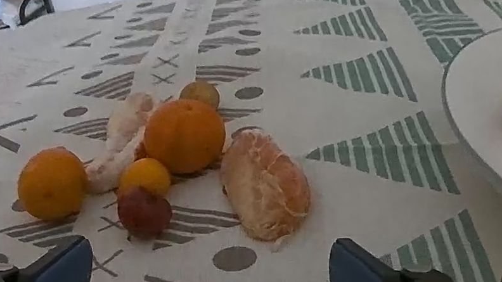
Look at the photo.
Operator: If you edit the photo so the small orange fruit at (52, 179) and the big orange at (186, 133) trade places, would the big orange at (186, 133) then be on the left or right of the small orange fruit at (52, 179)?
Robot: Left.
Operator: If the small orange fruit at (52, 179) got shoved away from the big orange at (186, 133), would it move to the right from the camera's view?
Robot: No.
